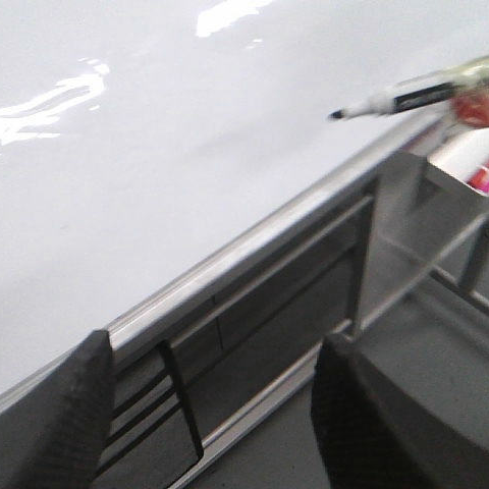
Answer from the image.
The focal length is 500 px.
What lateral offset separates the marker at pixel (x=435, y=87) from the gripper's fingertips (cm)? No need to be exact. 11 centimeters right
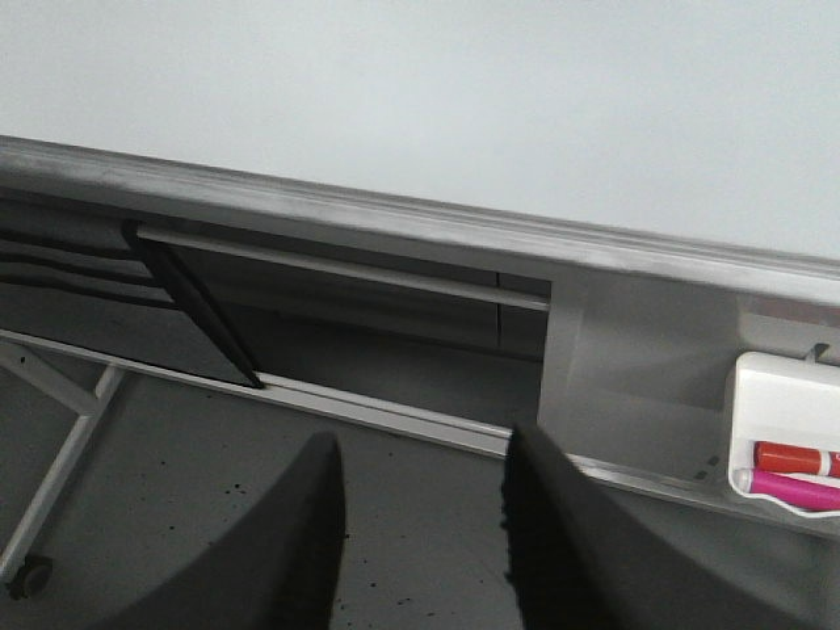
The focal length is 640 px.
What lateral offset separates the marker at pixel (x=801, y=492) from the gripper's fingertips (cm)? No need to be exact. 20 centimeters right
